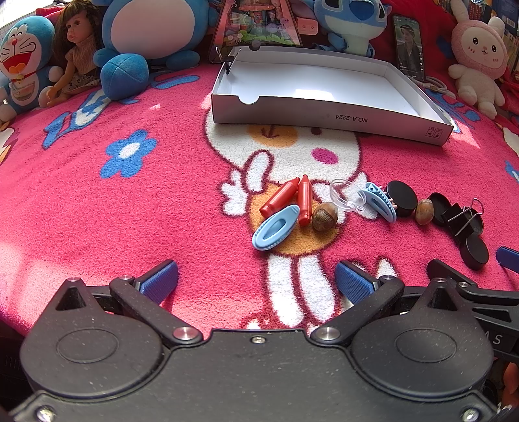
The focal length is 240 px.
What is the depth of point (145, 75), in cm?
29.8
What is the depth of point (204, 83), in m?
0.318
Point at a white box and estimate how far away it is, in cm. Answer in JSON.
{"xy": [271, 85], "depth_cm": 30.9}
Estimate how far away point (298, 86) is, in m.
0.312
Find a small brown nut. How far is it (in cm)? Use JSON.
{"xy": [325, 216], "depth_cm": 15.9}
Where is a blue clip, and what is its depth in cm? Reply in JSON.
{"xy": [278, 226], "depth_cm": 15.9}
